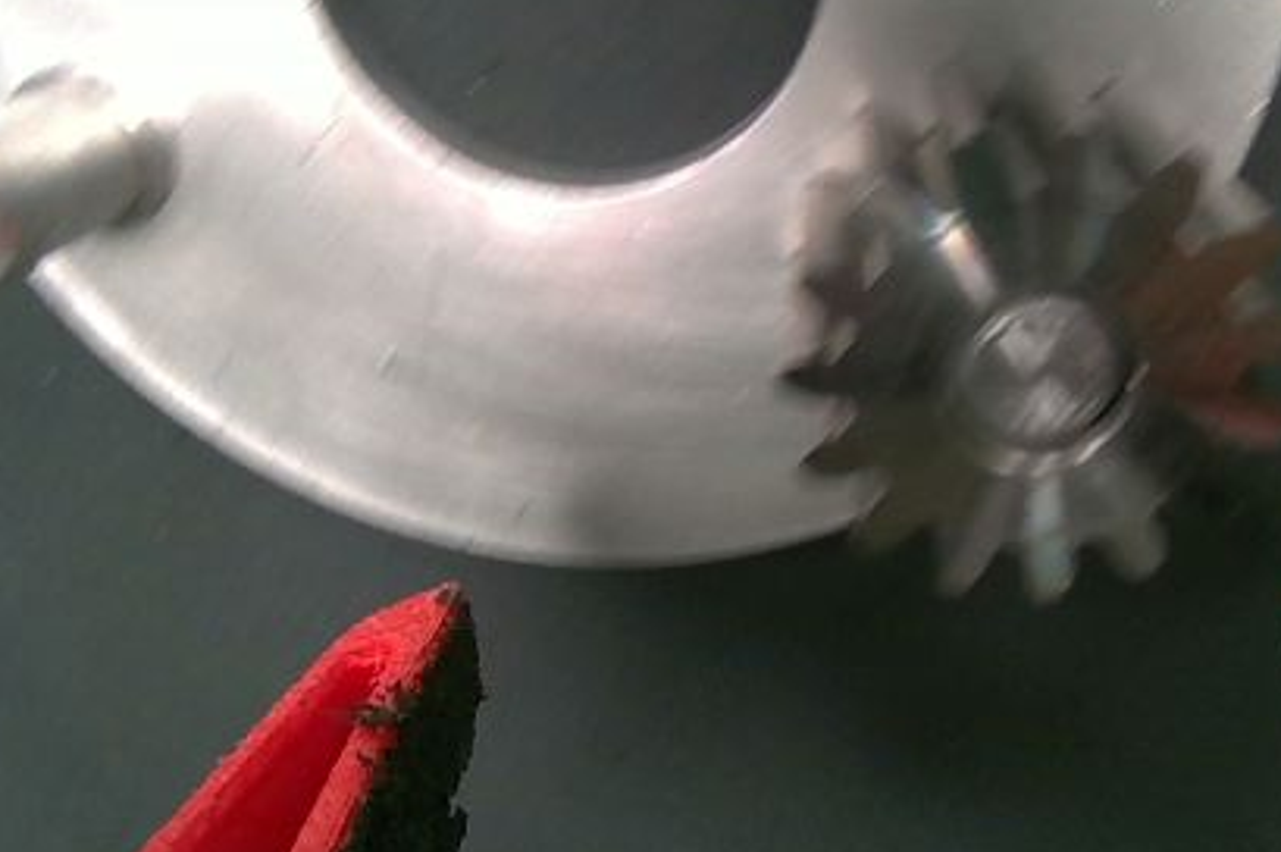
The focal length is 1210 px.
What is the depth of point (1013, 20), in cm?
11.2
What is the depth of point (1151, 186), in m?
0.093
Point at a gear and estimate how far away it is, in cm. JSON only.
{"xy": [1041, 314], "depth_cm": 9.4}
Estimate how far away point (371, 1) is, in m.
0.120
